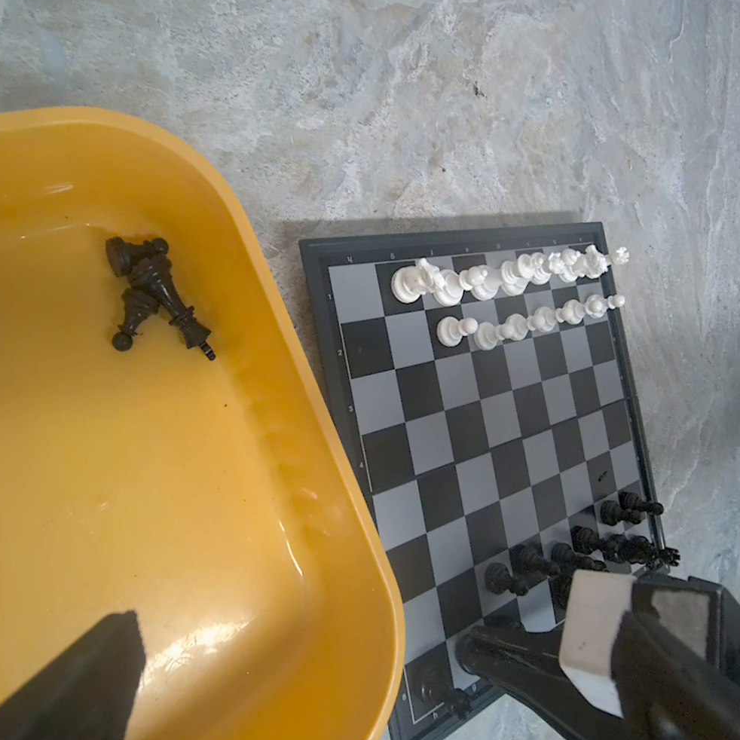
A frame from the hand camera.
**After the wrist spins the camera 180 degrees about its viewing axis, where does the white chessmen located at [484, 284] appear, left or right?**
Left

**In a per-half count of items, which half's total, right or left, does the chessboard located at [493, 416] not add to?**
Left

